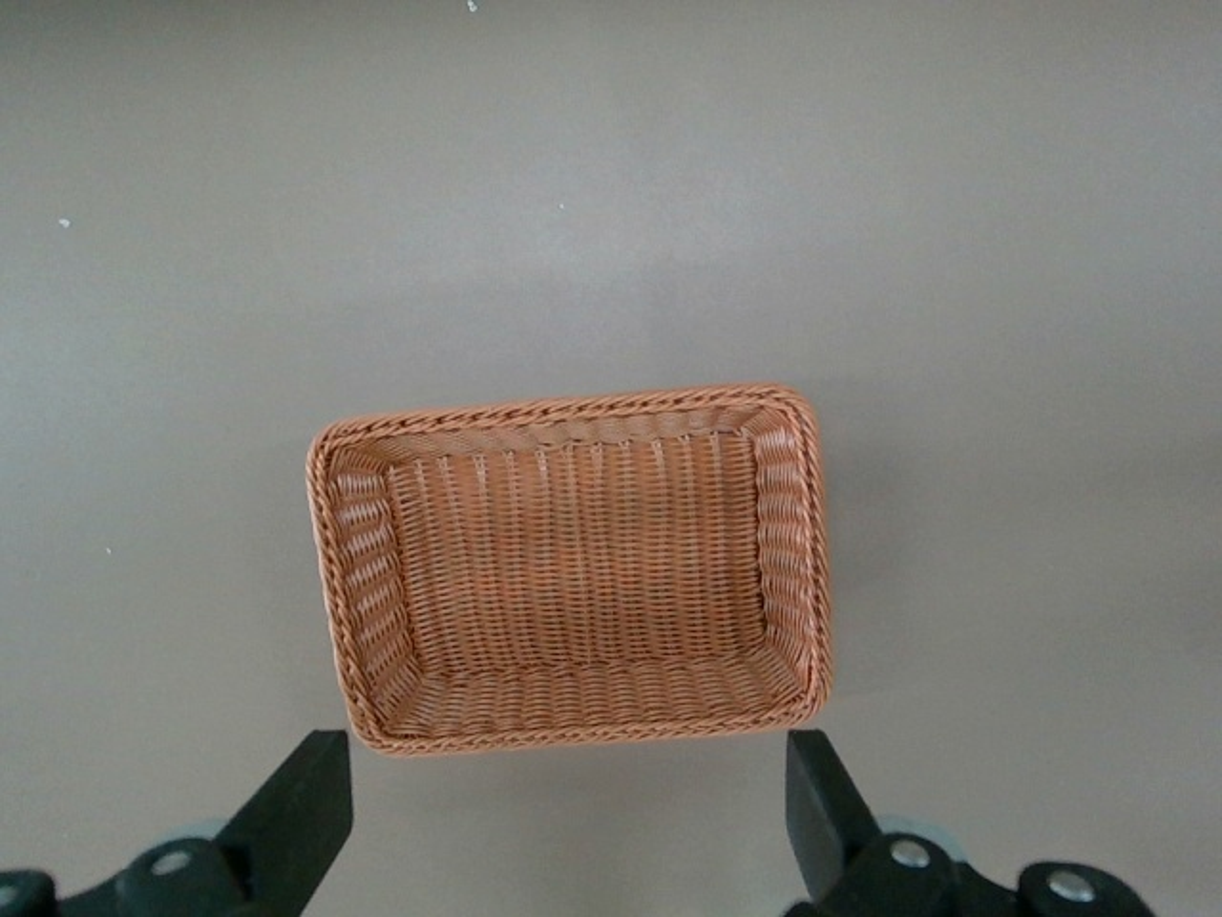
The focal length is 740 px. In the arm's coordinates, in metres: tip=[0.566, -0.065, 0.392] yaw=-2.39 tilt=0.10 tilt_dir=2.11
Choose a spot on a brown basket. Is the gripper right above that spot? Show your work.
Brown basket: pixel (566, 568)
Spot straight below the gripper: (613, 455)
Gap right in the image ≈ -0.038 m
Gap up in the image ≈ -0.086 m
Image right, in the arm's axes = (cos(yaw), sin(yaw)) = (cos(-2.39), sin(-2.39)) = (-0.731, -0.683)
Image up, in the arm's axes = (-sin(yaw), cos(yaw)) = (0.683, -0.731)
Move = gap right × image right + gap up × image up = -0.038 × (-0.731, -0.683) + (-0.086) × (0.683, -0.731) = (-0.031, 0.089) m
Goal = tip + move = (0.566, -0.065) + (-0.031, 0.089) = (0.535, 0.024) m
Length of the move = √((-0.031)² + 0.089²) = 0.094 m
Lined up (within 0.02 m)? 0.094 ≥ 0.02, so no
